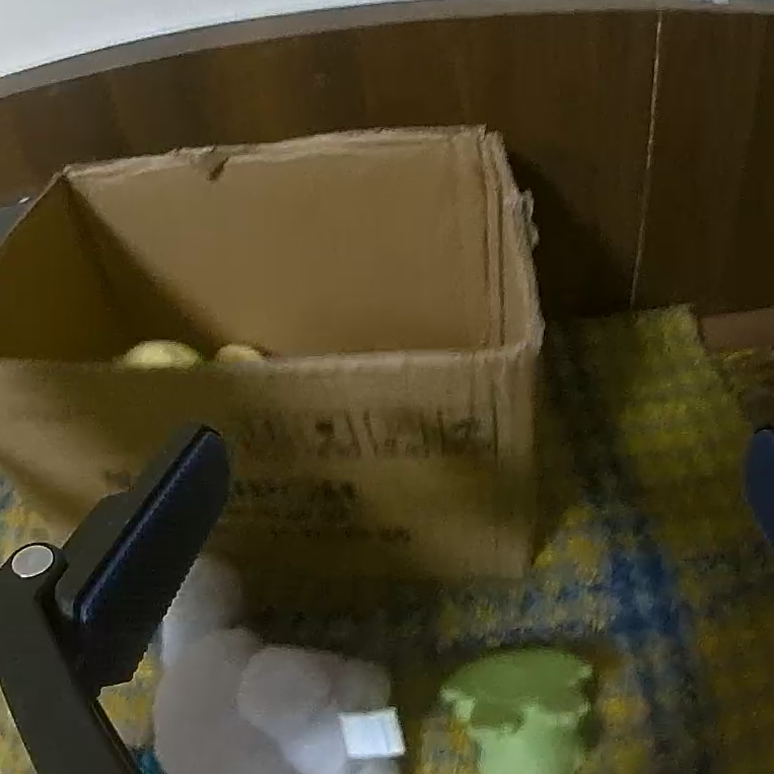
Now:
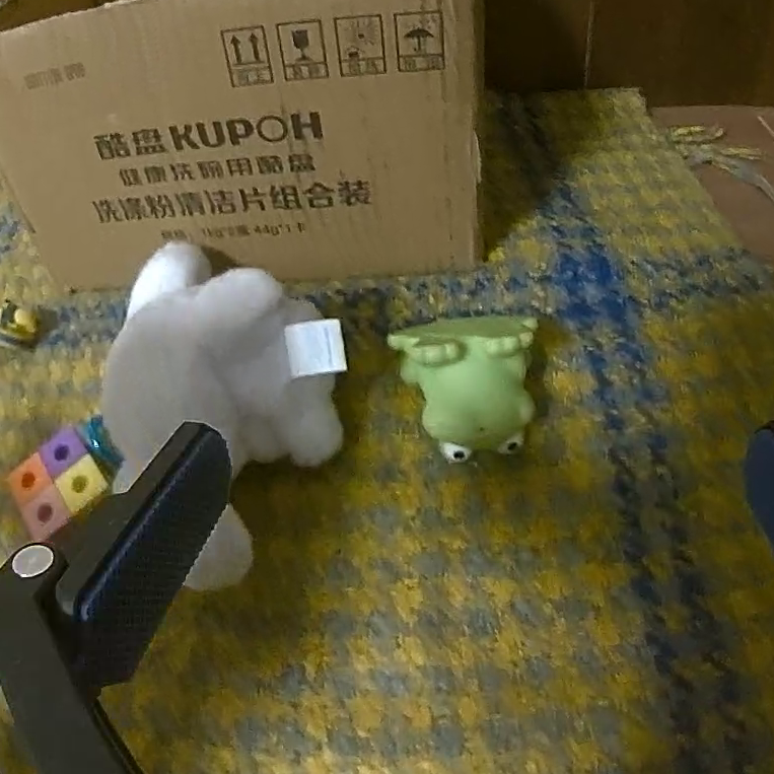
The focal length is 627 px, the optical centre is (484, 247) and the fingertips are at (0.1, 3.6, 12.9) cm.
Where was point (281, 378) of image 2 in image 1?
[339, 758]
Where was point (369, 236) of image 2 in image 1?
[410, 557]
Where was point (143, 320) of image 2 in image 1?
[188, 678]
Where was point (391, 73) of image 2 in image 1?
[434, 457]
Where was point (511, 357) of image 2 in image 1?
[568, 726]
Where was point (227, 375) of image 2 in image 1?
[285, 752]
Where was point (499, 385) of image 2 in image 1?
[555, 752]
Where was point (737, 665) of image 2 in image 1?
out of view
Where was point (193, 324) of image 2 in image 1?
[245, 707]
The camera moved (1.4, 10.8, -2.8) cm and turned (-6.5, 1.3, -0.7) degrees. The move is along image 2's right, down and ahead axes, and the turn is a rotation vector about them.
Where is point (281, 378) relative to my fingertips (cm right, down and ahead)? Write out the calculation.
Match in image 1: (339, 758)
Lens distortion: too large to triangulate
Estimated depth ≈ 19.9 cm
Right of the camera ≈ -6.8 cm
Down from the camera ≈ 4.4 cm
Offset = (right, down, depth) − fingertips = (-6.8, 4.4, 19.9) − (0.1, 3.6, 12.9) = (-6.9, 0.8, 7.0) cm
Would the fingertips close on that exact spot? no
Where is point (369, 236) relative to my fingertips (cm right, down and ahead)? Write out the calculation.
Match in image 1: (410, 557)
Lens distortion: too large to triangulate
Estimated depth ≈ 27.6 cm
Right of the camera = (x − centre x) × depth / focal length = (369 − 484) × 27.6 / 627 = -5.1 cm
Down from the camera = (y − centre y) × depth / focal length = (236 − 247) × 27.6 / 627 = -0.5 cm
Offset = (right, down, depth) − fingertips = (-5.1, -0.5, 27.6) − (0.1, 3.6, 12.9) = (-5.2, -4.1, 14.7) cm
Would the fingertips close on that exact spot? no
